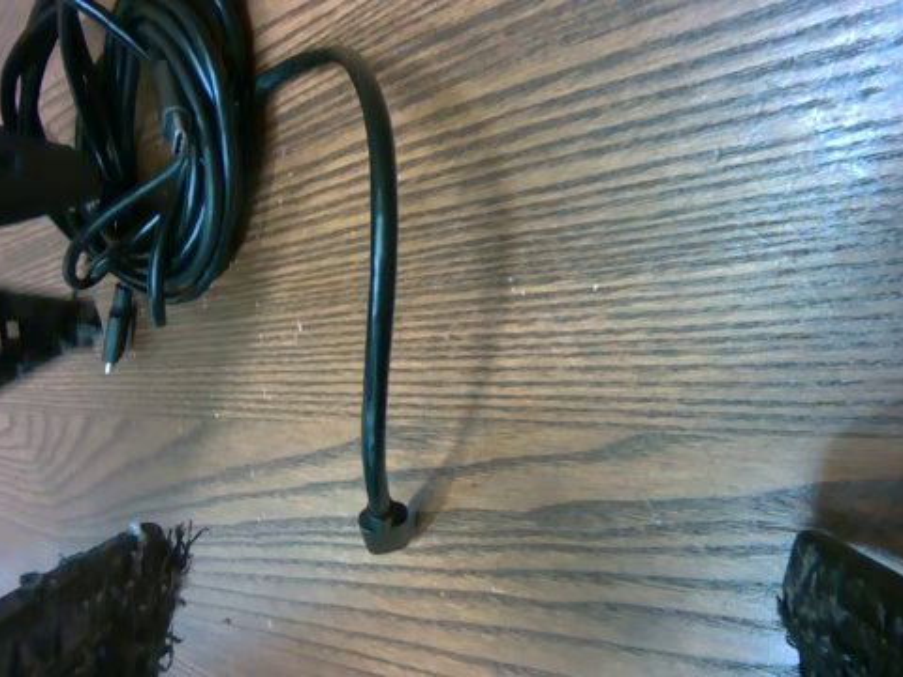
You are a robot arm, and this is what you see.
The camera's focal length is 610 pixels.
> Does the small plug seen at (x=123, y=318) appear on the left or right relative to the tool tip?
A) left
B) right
A
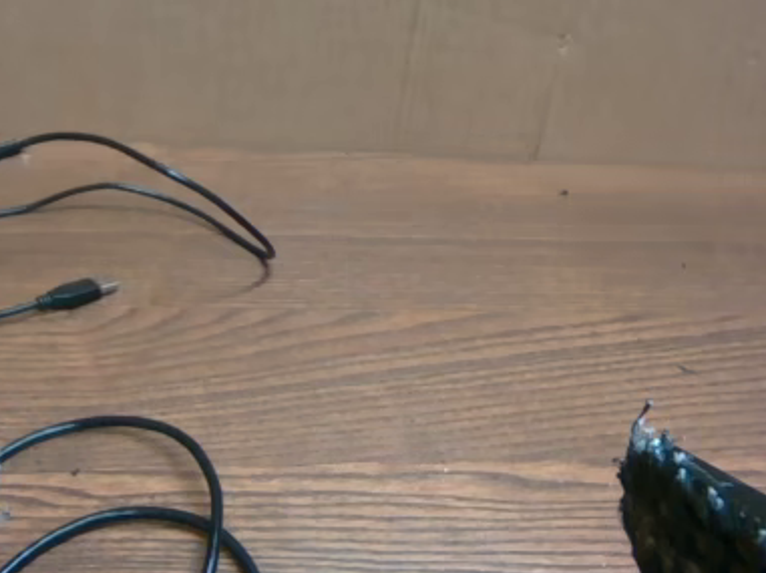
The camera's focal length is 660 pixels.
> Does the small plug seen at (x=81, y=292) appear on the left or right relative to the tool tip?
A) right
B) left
B
